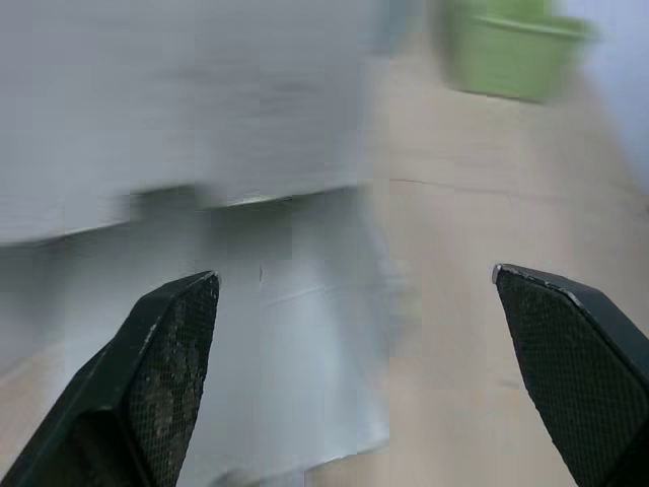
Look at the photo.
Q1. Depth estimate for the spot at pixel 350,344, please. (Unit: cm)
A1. The distance between the lens and the spot at pixel 350,344 is 20.2 centimetres.

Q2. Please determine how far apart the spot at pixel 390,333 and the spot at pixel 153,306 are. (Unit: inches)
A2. The spot at pixel 390,333 and the spot at pixel 153,306 are 6.1 inches apart.

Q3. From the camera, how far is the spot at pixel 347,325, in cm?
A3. In this image, the depth of the spot at pixel 347,325 is roughly 20.8 centimetres.

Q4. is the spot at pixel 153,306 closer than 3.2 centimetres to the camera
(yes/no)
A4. No.

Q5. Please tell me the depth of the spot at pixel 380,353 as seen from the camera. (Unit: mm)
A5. Measured from the camera, the spot at pixel 380,353 is 201 millimetres away.

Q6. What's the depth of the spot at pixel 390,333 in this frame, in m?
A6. From the lens, the spot at pixel 390,333 is about 0.207 metres away.

